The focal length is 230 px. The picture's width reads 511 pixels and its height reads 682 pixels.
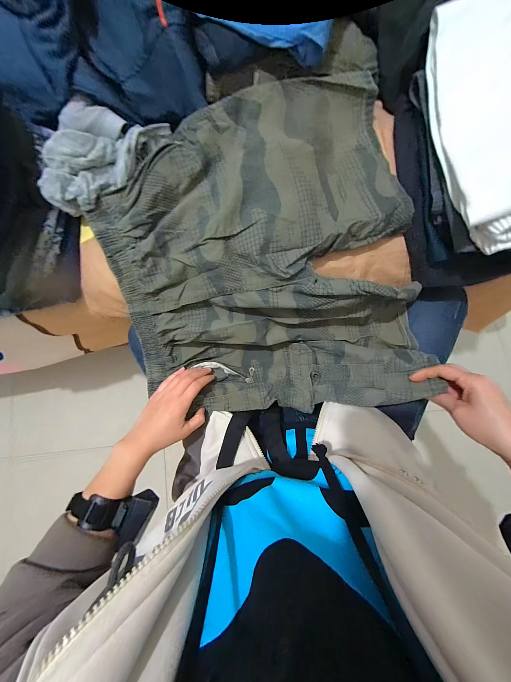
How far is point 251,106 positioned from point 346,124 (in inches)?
5.94

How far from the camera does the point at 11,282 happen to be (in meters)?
0.319

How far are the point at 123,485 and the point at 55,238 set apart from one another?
0.400m

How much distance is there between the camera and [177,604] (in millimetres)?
149

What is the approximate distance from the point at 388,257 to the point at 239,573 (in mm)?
429

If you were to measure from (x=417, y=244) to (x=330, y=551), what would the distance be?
393 millimetres

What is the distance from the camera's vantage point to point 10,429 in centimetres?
89.0

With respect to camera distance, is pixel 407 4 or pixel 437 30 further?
pixel 407 4

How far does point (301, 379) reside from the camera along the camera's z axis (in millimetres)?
436

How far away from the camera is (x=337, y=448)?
13.06 inches

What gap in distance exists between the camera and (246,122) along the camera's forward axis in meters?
0.349

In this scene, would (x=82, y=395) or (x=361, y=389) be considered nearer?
(x=361, y=389)

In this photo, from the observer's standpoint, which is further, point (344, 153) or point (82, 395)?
point (82, 395)

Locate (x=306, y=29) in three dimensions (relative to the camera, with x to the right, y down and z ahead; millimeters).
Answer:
(69, -419, 305)

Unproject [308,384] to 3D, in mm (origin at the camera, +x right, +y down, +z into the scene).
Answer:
(99, 82, 423)

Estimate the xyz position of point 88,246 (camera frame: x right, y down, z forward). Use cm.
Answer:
(-28.6, -16.1, 38.9)

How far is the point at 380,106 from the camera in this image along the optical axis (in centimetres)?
37.1

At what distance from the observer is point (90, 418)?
1014 millimetres

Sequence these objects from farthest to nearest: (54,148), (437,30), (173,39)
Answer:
(54,148) > (173,39) > (437,30)

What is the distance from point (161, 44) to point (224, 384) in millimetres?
519

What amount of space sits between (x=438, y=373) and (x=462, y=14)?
0.436 metres

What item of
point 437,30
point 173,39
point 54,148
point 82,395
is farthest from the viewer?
point 82,395

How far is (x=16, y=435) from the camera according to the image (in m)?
0.900
